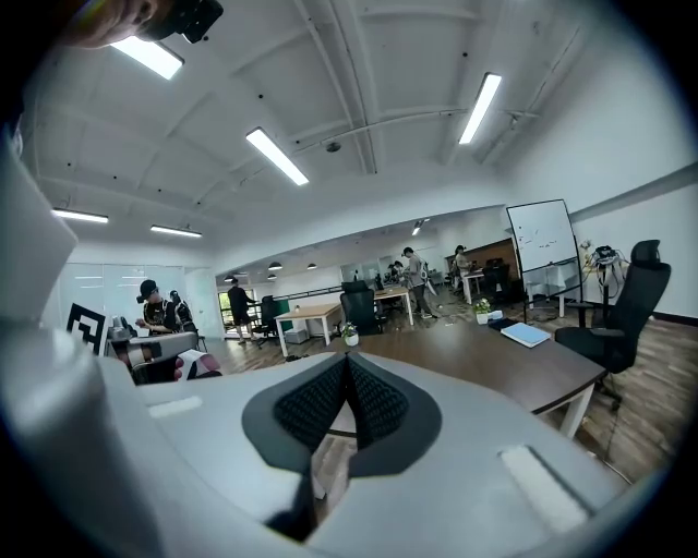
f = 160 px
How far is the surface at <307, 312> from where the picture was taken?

The range from the camera to the surface at <307, 312> is 2.81m.

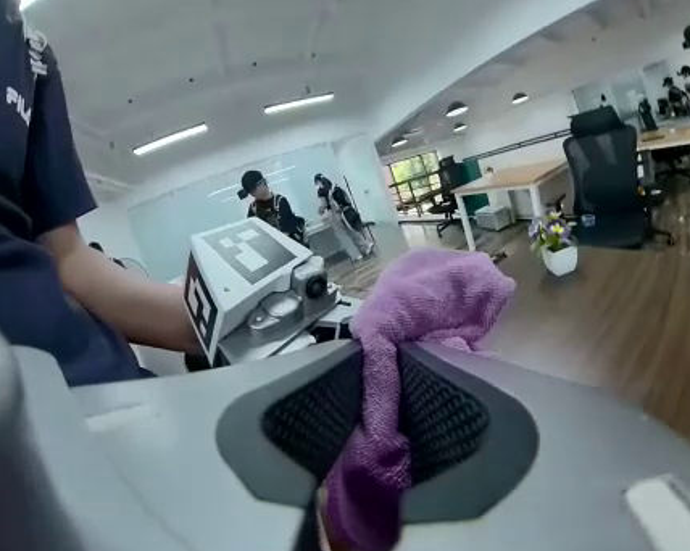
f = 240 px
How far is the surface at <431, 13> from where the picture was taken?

The range from the camera to the surface at <431, 13> is 1.99m.

